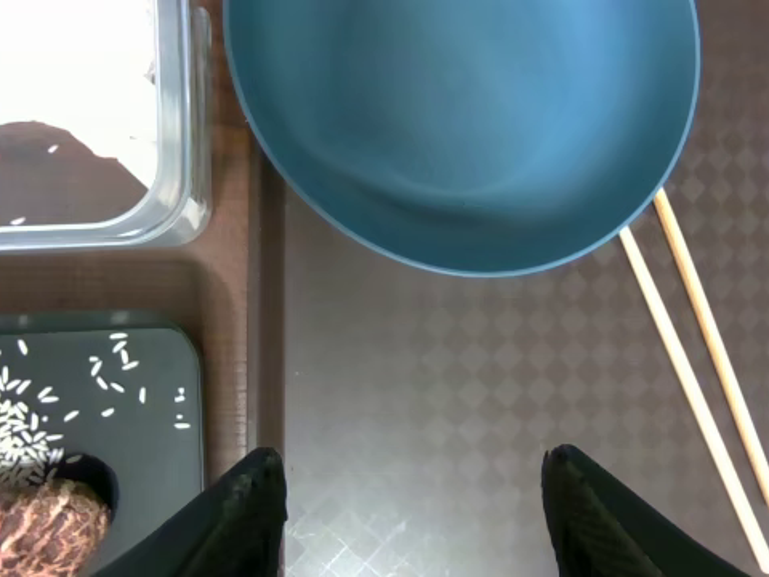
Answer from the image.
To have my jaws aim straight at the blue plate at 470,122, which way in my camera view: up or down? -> That's a move up.
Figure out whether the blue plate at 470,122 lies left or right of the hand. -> I'd say right.
